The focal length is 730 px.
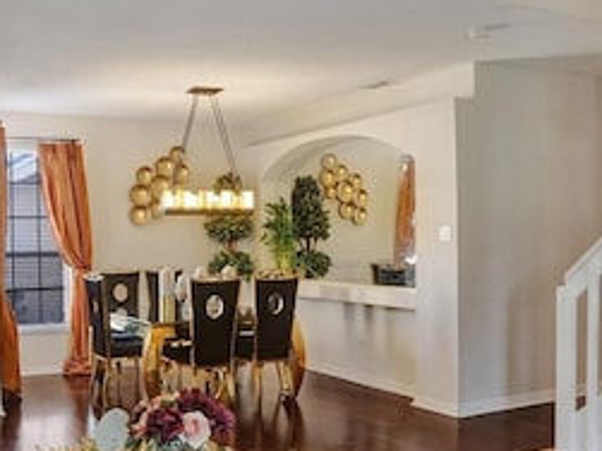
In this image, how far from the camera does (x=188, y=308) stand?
226 inches

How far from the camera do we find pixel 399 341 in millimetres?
6556

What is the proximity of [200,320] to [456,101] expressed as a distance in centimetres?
256

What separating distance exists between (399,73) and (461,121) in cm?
62

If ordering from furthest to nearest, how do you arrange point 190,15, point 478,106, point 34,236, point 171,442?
point 34,236 > point 478,106 > point 190,15 > point 171,442

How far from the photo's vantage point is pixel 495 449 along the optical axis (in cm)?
484

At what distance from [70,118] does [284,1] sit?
3981mm

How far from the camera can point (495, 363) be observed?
597 cm

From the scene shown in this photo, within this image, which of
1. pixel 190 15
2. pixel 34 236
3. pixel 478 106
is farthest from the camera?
pixel 34 236

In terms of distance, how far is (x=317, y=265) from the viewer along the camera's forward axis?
24.7 feet

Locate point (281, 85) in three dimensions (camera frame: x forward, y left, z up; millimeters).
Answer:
(6224, 193, 1183)

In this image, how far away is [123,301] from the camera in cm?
656

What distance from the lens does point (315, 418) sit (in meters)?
5.52

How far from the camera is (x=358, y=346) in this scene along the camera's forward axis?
6.96 meters

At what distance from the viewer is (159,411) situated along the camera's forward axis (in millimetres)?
2626

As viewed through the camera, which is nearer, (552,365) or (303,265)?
(552,365)

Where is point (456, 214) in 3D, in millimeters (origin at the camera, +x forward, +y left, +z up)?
(5763, -1133, 78)

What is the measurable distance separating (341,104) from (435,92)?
106 cm

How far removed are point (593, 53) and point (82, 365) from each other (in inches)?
208

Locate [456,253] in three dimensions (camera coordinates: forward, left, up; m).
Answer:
(5.78, -1.14, -0.21)

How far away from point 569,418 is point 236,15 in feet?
9.04

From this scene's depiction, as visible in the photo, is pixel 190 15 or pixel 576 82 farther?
pixel 576 82

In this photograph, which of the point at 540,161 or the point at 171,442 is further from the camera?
the point at 540,161
